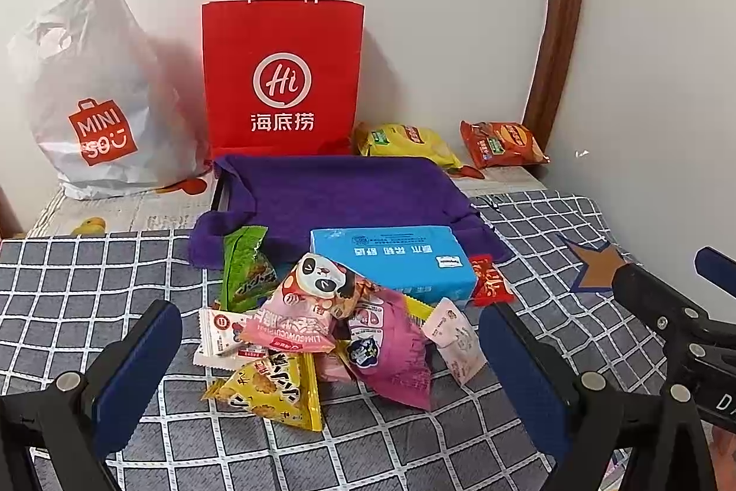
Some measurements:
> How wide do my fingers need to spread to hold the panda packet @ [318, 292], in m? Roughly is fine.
0.05
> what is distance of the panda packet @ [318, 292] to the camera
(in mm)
252
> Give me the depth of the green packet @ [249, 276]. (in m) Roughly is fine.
0.32
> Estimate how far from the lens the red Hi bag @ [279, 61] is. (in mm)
487
